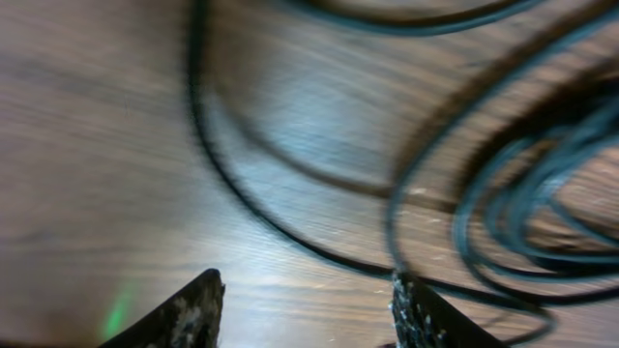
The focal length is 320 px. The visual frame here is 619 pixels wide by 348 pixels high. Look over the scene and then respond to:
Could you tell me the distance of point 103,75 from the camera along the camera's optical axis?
8.5 cm

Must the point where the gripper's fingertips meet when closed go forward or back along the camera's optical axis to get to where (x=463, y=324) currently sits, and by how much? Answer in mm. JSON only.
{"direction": "back", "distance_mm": 32}

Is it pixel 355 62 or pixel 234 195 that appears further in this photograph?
pixel 234 195

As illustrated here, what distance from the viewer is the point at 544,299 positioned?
16.7 cm

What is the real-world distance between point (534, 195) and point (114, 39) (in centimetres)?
13.8

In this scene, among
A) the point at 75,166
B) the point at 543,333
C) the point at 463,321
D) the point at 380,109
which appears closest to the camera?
the point at 463,321

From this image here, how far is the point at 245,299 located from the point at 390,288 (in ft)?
0.271

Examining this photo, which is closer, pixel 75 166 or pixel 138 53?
pixel 138 53

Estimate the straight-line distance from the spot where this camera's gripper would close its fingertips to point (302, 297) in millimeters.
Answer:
89

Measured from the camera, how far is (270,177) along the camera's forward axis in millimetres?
111

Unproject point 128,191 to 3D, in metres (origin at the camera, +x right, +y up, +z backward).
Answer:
(-0.070, -0.006, -0.119)

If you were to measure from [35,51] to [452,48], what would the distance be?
107mm

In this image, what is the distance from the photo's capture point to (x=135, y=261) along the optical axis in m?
0.156

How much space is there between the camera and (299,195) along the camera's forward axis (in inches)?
4.59

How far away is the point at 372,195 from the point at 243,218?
5.3cm

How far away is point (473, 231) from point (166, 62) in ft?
0.410

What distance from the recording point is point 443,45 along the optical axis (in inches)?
3.00

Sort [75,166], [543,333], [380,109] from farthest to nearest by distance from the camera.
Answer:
[543,333]
[75,166]
[380,109]

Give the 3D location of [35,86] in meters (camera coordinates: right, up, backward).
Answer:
(-0.079, 0.025, -0.089)

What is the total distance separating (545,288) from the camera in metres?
0.158

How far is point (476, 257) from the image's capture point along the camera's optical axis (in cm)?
14.1

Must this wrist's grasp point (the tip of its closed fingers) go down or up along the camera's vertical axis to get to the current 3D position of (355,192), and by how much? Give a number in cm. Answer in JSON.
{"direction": "up", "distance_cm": 2.7}

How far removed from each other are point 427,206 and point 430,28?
6.6 centimetres

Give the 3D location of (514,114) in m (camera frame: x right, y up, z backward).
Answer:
(0.058, 0.017, -0.089)

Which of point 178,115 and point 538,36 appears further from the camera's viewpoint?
point 178,115

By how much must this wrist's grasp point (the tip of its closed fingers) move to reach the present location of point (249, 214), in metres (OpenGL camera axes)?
(-0.023, 0.018, -0.030)

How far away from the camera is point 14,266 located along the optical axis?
0.164 metres
